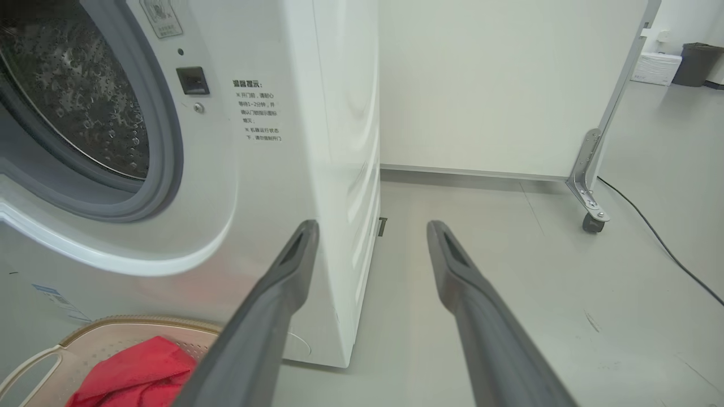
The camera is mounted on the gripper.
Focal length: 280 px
Compute the depth of the surface at <387, 364> in camera coordinates. Reply in plain English.
=> It's 18.4 inches away.
From where this photo was taken, how far away is the surface at <86, 242>? Reply in plain English.
=> It's roughly 14.1 inches from the lens.
Work out how far the surface at <610, 152> is from the camera's viewpoint. Reply in plain English.
=> The camera is 42.4 inches from the surface at <610, 152>.
Along the viewing direction, how far away is the surface at <651, 293>? Reply in plain English.
=> Roughly 21.9 inches.
What distance separates the surface at <76, 237> from the surface at <584, 333>? Reply in plain English.
=> That's roughly 32.7 inches.
Roughly how far is the surface at <546, 312> from the surface at <651, 293> in the actual scene? Reply in plain English.
=> roughly 10.0 inches
how far between the surface at <610, 152> and the surface at <387, 364>
Reply in plain English.
=> It's about 49.2 inches.
What distance separates the surface at <76, 237> from the camera? Reply in plain English.
=> It's roughly 14.1 inches from the lens.
